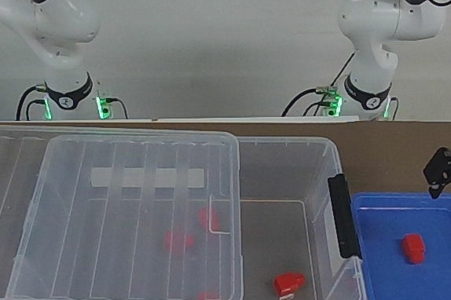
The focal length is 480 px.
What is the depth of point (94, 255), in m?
0.803
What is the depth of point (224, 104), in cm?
202.2
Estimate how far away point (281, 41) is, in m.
1.779
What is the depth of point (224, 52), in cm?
181.3
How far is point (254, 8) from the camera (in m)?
1.670
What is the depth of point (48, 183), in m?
0.900
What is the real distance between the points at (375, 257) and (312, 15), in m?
1.046
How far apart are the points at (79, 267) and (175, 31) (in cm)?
120.1
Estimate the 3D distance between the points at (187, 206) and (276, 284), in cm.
24.8
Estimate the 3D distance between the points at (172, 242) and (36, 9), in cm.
65.6
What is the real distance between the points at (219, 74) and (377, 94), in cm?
77.0
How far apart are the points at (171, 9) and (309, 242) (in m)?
1.047
